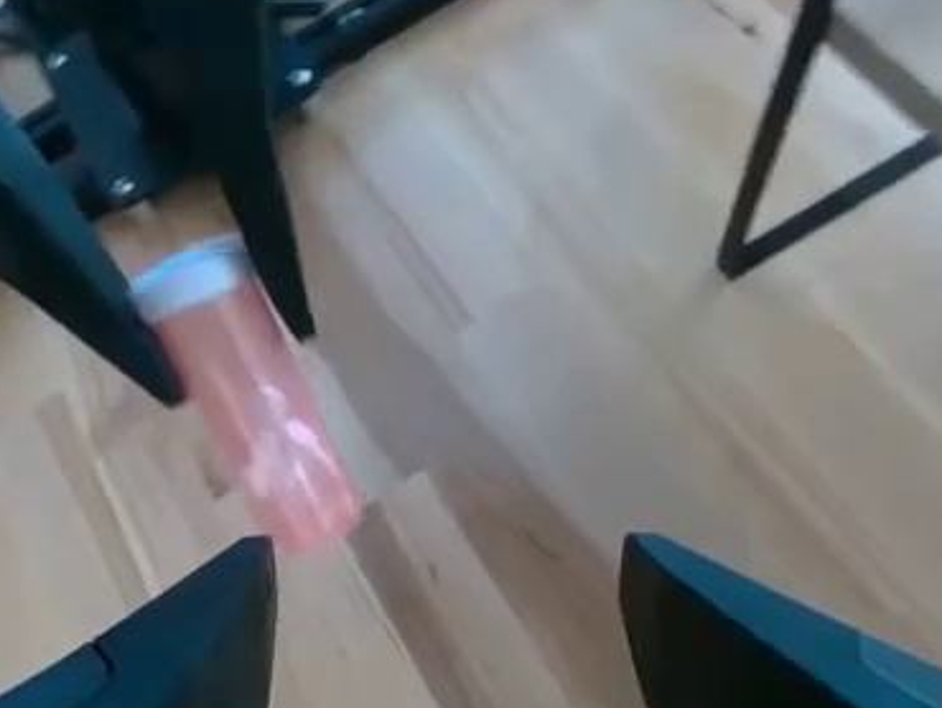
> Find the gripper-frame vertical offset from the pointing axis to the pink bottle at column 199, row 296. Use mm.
Up: 22 millimeters
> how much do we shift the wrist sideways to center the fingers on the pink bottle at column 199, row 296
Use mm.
Left: 48 millimeters
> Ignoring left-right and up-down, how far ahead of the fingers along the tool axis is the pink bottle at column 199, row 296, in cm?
~6.8 centimeters
